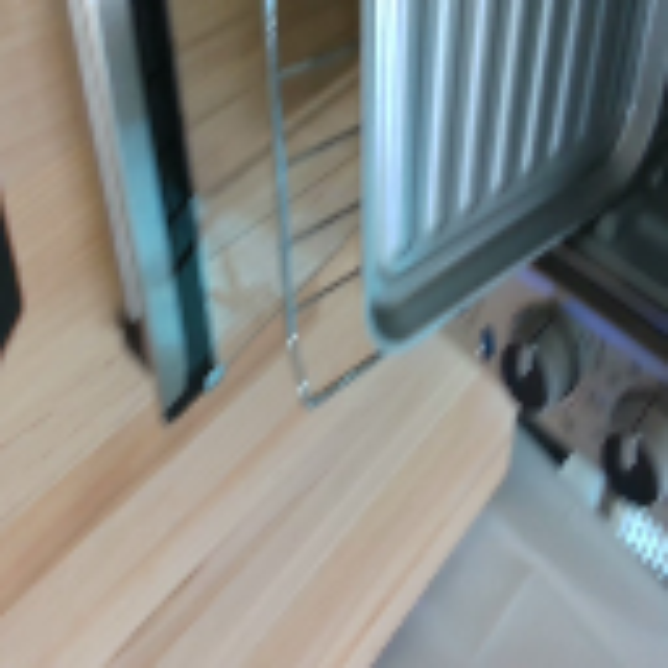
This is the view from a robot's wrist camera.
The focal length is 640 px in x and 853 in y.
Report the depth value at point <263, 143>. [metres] 0.307
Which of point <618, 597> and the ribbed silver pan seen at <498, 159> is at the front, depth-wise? ribbed silver pan seen at <498, 159>
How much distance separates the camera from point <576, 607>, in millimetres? 788
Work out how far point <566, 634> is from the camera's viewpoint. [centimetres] 77.2
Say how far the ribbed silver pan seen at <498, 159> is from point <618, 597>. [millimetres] 649
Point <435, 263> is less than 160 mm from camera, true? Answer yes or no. No.
